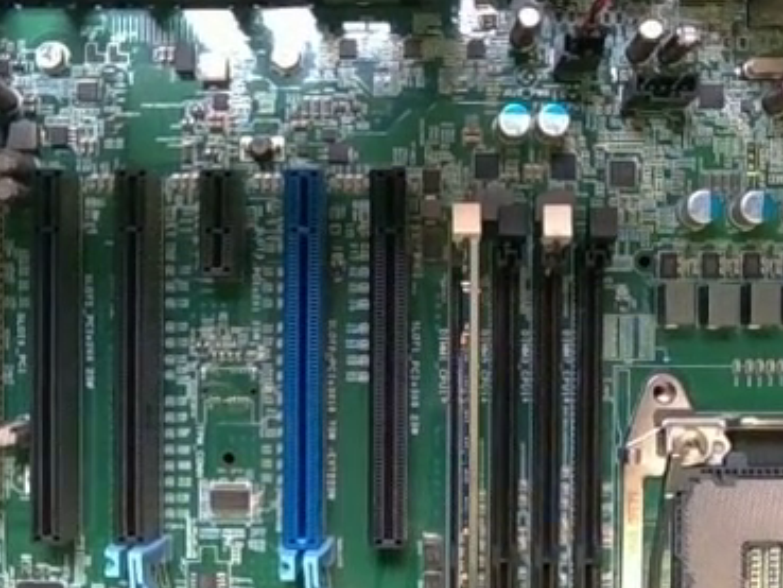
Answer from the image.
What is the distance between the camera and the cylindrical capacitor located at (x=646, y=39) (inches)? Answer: 7.6 inches
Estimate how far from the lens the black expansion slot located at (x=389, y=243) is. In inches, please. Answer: 7.9 inches
